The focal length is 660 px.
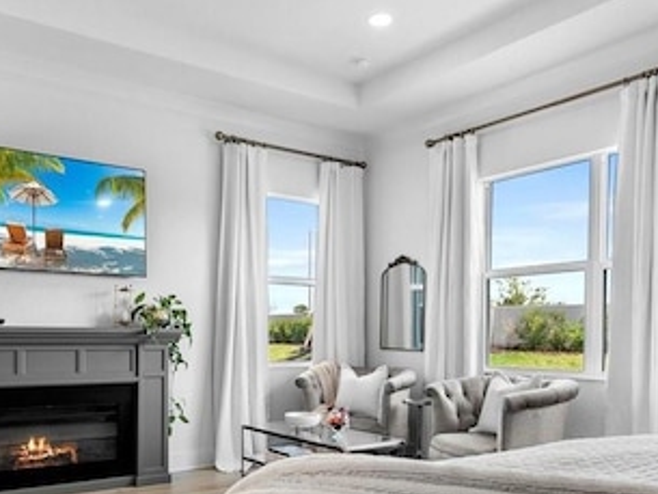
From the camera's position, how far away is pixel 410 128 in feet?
19.2

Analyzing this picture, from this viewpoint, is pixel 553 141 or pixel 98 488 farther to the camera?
pixel 553 141

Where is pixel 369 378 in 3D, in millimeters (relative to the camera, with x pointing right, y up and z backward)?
(309, -1053, -5226)

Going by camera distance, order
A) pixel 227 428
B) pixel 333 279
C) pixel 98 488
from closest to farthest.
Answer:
1. pixel 98 488
2. pixel 227 428
3. pixel 333 279

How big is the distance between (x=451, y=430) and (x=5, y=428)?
2.88 metres

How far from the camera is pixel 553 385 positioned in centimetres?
419

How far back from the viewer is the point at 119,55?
168 inches

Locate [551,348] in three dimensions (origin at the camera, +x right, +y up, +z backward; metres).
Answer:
(1.53, -0.73, -4.80)

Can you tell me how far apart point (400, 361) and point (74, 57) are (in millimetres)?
3437

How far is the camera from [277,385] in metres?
5.49

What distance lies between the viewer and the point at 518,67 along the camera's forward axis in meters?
4.73

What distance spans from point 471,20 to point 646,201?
5.01ft

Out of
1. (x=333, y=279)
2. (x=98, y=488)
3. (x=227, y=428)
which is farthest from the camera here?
(x=333, y=279)

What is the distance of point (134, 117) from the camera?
4.85 meters

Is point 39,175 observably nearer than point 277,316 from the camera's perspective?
Yes

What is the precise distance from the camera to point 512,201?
5.23 m

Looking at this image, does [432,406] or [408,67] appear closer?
[432,406]

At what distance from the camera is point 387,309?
19.2 feet

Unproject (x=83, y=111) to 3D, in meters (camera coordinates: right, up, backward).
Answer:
(-1.73, 0.94, -4.61)

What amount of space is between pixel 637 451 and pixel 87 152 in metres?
3.92

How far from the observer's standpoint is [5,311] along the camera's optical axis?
4.12 m

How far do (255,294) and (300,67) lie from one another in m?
1.71

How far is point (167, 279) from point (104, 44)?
1.68m
